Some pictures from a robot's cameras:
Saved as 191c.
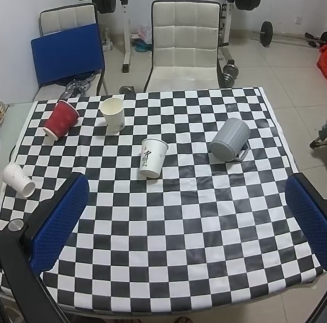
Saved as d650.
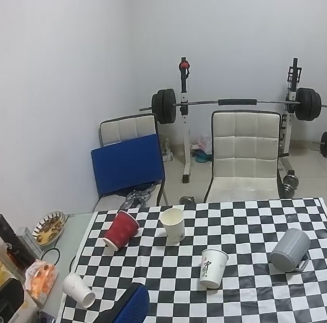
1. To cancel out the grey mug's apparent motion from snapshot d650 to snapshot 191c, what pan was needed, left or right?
Left.
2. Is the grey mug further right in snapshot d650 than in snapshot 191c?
Yes.
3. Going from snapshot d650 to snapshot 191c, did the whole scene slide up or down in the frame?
Up.
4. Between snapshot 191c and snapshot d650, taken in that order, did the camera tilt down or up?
Up.
